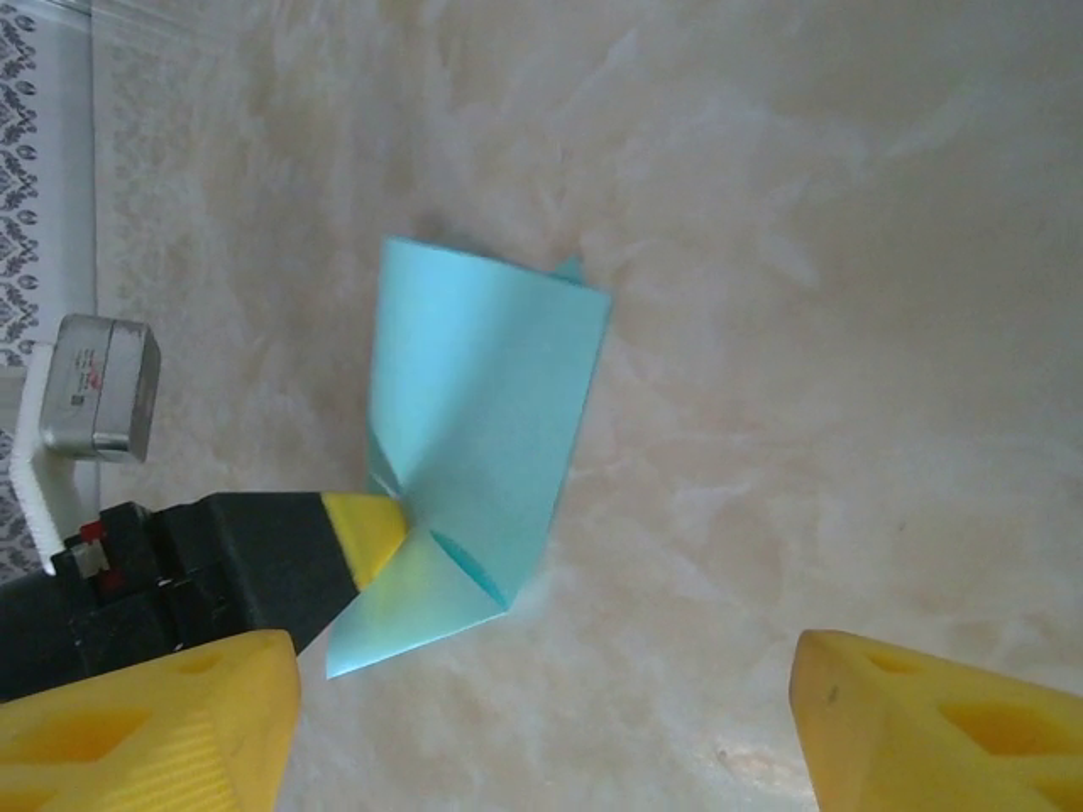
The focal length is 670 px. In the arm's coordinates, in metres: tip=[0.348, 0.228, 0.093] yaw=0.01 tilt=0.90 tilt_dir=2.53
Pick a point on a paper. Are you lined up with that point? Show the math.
Paper: at (486, 345)
Where the gripper would land if lowered straight down: (800, 573)
Gap right in the picture ≈ -0.103 m
Gap up in the picture ≈ 0.061 m
Picture right, in the arm's axes = (cos(yaw), sin(yaw)) = (cos(0.01), sin(0.01)) = (1.000, 0.010)
Picture up, in the arm's axes = (-sin(yaw), cos(yaw)) = (-0.010, 1.000)
Move = gap right * picture right + gap up * picture up = -0.103 * (1.000, 0.010) + 0.061 * (-0.010, 1.000) = (-0.104, 0.060) m
New position = tip + move = (0.348, 0.228) + (-0.104, 0.060) = (0.244, 0.288) m
Distance to move = sqrt((-0.104)^2 + 0.060^2) = 0.120 m
Lined up (within 0.02 m)? 0.120 >= 0.02, so no
